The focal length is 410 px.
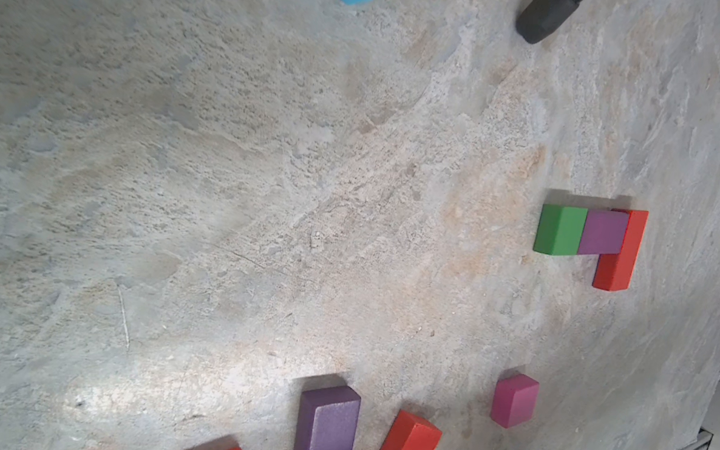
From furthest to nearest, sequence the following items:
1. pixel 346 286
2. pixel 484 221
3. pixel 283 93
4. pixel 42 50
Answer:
pixel 484 221 → pixel 346 286 → pixel 283 93 → pixel 42 50

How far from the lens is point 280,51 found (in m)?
0.17

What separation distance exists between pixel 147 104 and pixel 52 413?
11.1 centimetres

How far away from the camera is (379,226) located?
20.8 cm

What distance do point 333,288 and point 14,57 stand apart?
139 mm

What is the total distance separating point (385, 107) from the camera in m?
0.20

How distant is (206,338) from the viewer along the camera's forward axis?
0.17 meters

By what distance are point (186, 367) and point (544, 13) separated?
232mm

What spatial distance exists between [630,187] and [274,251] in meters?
0.30

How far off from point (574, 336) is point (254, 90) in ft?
1.02

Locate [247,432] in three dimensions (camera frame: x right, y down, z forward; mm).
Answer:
(-54, 94, 183)

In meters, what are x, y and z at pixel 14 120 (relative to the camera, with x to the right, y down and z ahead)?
(-0.105, -0.029, 0.124)

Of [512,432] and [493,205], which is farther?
[512,432]

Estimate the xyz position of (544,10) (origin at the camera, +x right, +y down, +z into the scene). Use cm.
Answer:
(9.0, -9.6, 22.3)

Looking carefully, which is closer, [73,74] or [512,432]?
[73,74]

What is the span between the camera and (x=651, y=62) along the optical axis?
12.57 inches

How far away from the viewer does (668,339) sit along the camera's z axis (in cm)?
45.1

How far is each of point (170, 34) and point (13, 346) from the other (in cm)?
11.3

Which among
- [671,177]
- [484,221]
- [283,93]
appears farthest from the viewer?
[671,177]

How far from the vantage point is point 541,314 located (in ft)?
1.00

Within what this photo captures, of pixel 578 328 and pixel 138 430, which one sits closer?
pixel 138 430

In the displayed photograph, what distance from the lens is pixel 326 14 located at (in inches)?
6.95

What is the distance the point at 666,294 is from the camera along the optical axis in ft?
1.39
